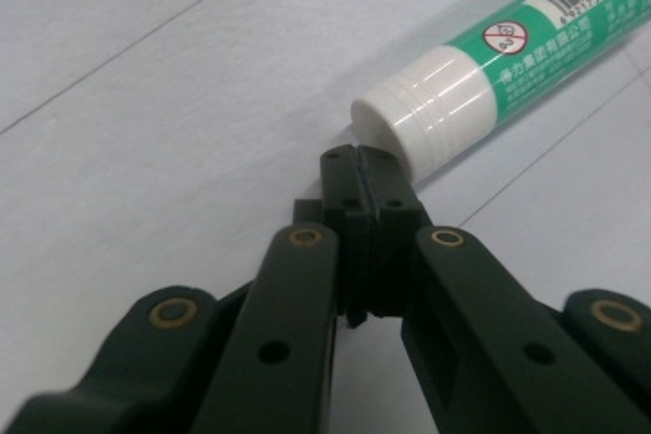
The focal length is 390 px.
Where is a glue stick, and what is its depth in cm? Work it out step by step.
Pixel: (433, 111)
Edge pixels: (477, 23), (531, 100)
Size in pixels = sqrt((531 - 477)^2 + (100 - 23)^2) = 94 px
Physical size: about 2.5 cm
Distance from the camera = focal length * physical size / size in pixels = 390 * 2.5 / 94 = 10.4 cm
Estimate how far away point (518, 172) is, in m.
0.116
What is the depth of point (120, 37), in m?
0.101
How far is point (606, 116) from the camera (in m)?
0.120
